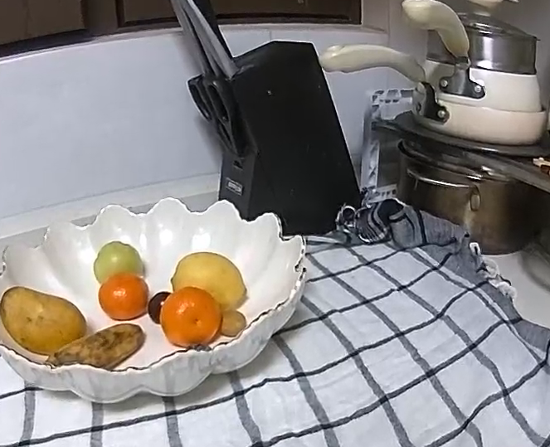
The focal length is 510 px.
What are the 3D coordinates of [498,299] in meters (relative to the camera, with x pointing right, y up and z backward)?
(0.221, -0.067, -0.469)

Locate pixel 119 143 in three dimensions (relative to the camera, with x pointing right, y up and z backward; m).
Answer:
(-0.184, 0.101, -0.598)

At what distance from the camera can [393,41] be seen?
714 mm

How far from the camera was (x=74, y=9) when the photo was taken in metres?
0.529

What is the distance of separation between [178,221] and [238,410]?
0.245m

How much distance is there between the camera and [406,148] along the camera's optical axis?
25.09 inches

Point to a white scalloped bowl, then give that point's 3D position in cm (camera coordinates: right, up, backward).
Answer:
(272, 269), at (-0.2, -4.2, -46.7)

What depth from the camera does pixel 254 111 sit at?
52.8 cm

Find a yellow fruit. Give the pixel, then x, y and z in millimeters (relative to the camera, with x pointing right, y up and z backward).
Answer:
[207, 277], at (-56, -45, -427)

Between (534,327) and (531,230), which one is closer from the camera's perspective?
(534,327)

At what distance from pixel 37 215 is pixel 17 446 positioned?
0.337 metres

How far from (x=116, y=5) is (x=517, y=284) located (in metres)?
0.588

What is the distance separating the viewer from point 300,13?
0.714 metres

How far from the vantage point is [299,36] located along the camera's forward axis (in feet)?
2.165

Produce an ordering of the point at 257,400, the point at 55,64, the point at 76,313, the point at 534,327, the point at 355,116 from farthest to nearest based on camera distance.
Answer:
the point at 355,116
the point at 55,64
the point at 534,327
the point at 76,313
the point at 257,400

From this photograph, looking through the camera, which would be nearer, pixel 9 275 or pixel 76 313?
pixel 76 313

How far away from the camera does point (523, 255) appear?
1.958ft

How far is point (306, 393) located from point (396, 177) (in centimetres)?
42.2

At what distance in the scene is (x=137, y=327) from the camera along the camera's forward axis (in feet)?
1.312
